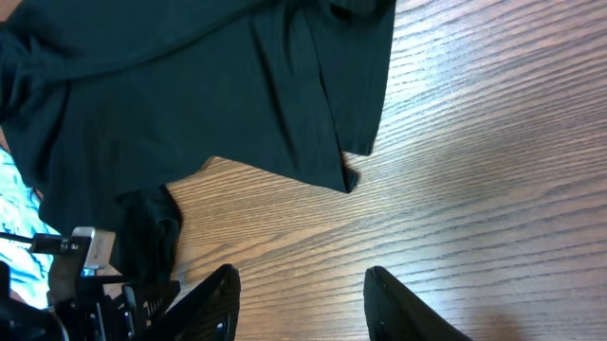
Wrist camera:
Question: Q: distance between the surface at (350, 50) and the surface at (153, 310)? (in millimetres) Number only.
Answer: 334

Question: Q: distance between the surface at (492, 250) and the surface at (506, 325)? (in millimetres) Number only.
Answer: 64

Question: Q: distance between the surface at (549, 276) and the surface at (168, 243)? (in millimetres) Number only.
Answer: 381

